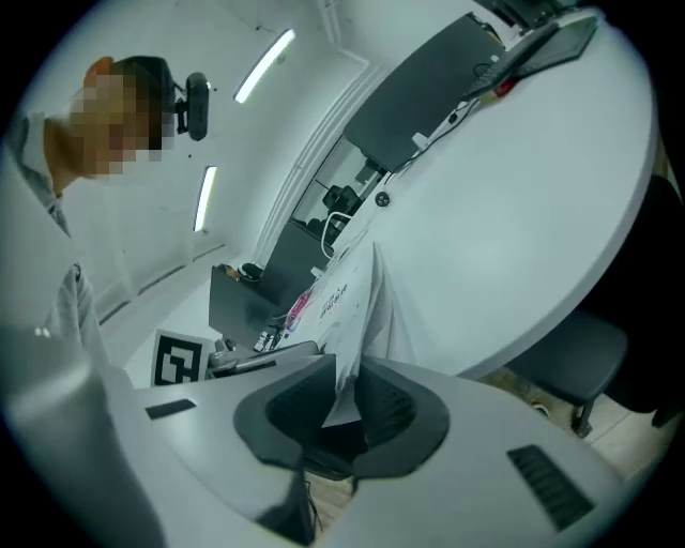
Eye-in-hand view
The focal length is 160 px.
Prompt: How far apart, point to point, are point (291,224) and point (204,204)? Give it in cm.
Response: 270.2 cm

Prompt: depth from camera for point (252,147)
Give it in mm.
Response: 2549 mm

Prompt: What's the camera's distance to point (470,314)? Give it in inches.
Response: 3.2 in

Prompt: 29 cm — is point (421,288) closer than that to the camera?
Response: yep

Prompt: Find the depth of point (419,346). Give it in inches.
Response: 4.5 in

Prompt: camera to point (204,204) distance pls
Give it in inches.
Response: 80.8 in

